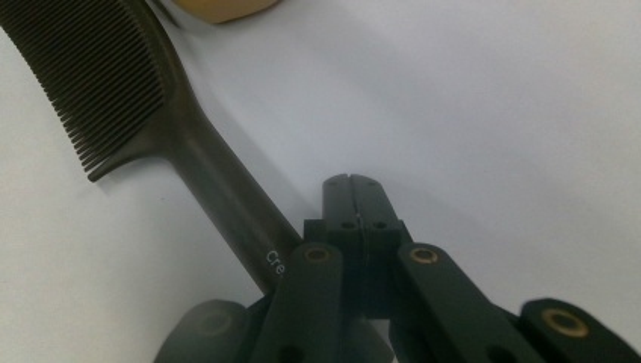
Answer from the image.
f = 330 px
Query: From the camera's point of view, which is nearer: the point at [551, 62] or the point at [582, 271]?
Result: the point at [582, 271]
Query: The point at [458, 70] vs the point at [148, 328], which is nearer the lens?
Result: the point at [148, 328]
Query: distance from camera to the point at [277, 124]? A rough figure will do. Spell it out.
Result: five inches
Query: How far is the point at [106, 257] from where the picture was taken? A rough figure will do. Spell it out.
Result: four inches
Query: Say the depth of the point at [108, 229]. A rough figure will do. Spell it out.
Result: four inches
Query: Distance from the point at [551, 62] to the point at [106, 257]? A rough figure will do. Spell it out.
Result: seven inches
